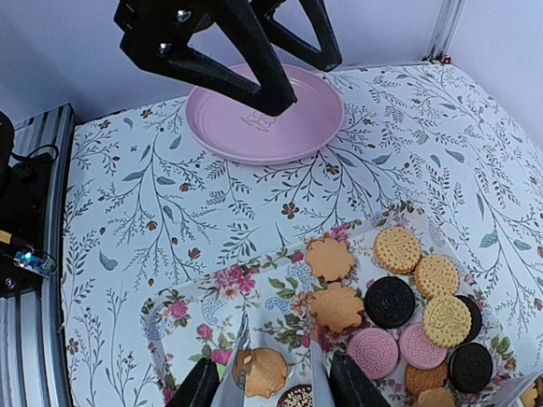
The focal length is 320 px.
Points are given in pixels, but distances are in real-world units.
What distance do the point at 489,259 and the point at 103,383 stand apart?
40.3cm

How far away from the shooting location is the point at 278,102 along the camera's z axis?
0.14 m

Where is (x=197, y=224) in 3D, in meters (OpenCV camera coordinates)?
(-0.073, 0.021, 0.311)

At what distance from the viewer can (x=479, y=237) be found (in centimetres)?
30.7

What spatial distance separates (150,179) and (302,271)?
0.649 feet

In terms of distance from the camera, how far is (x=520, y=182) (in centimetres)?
35.7

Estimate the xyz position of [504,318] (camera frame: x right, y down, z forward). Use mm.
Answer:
(239, 118, 252)

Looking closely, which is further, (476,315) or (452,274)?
(452,274)

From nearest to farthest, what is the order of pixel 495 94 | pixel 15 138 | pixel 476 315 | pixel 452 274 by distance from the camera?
1. pixel 476 315
2. pixel 452 274
3. pixel 15 138
4. pixel 495 94

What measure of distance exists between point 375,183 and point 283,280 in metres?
0.16

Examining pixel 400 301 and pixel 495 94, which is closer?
pixel 400 301

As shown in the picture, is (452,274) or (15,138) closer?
(452,274)

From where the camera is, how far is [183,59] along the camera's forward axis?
0.456 ft

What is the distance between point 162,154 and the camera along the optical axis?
36.6 centimetres

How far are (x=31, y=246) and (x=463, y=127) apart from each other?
1.883ft

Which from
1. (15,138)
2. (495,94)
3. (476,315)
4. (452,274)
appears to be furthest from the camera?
(495,94)

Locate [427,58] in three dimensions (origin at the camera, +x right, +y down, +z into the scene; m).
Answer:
(0.345, -0.323, 0.599)

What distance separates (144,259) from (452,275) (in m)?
0.30

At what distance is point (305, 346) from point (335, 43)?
0.744 ft

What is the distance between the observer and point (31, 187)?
0.33 metres

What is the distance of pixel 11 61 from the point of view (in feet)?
1.11

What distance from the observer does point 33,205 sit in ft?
0.96

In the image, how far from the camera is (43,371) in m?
0.21
